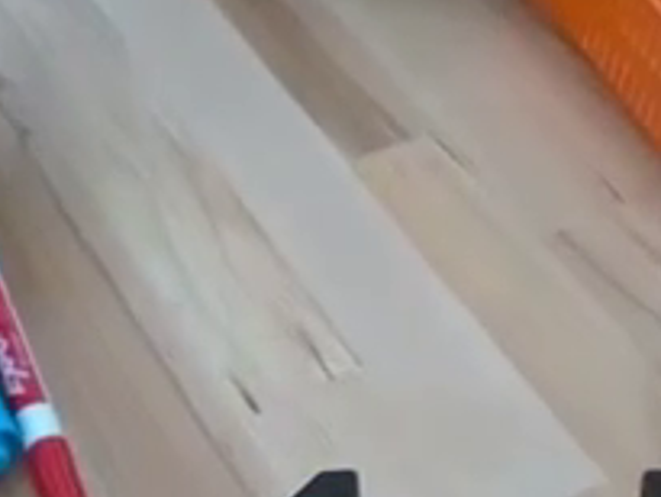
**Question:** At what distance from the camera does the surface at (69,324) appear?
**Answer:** The camera is 327 millimetres from the surface at (69,324).

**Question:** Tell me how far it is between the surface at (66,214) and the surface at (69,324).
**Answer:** About 46 millimetres, straight-line.

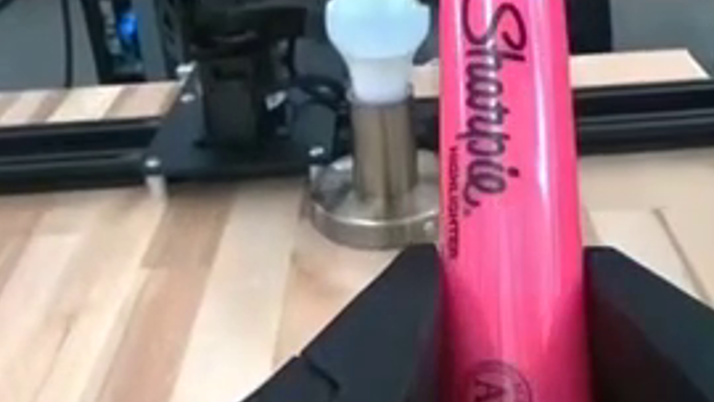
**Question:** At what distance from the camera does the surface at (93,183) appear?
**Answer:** The camera is 601 millimetres from the surface at (93,183).

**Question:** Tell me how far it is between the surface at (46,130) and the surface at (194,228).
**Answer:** About 184 millimetres, straight-line.

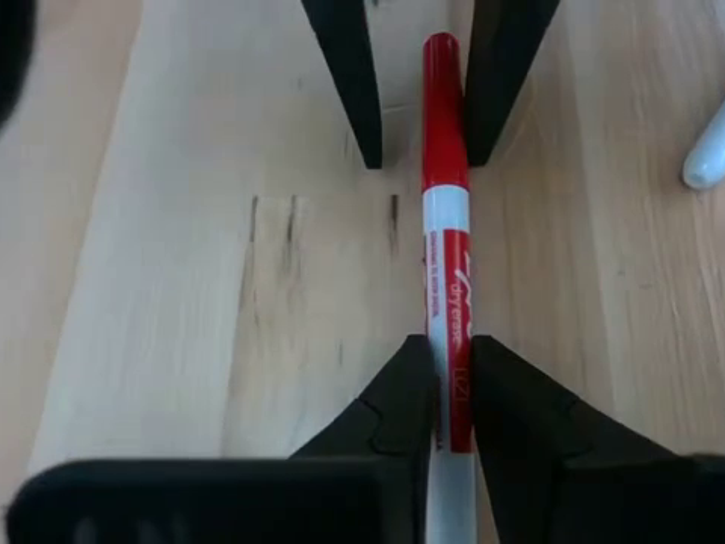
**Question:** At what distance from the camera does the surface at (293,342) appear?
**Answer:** The camera is 112 millimetres from the surface at (293,342).

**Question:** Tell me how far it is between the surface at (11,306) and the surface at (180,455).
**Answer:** About 57 millimetres, straight-line.

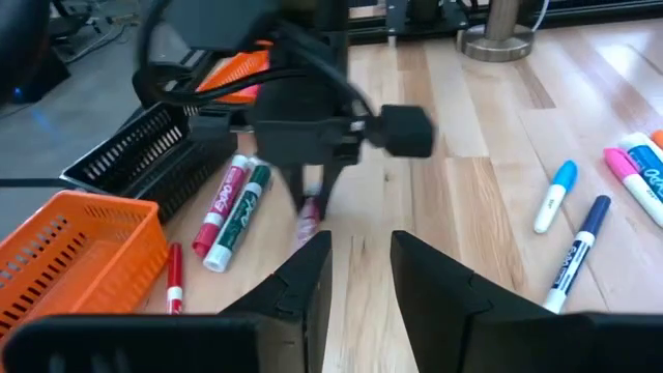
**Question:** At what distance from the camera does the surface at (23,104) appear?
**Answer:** The camera is 2730 millimetres from the surface at (23,104).

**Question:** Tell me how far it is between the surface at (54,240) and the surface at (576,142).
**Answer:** About 499 millimetres, straight-line.

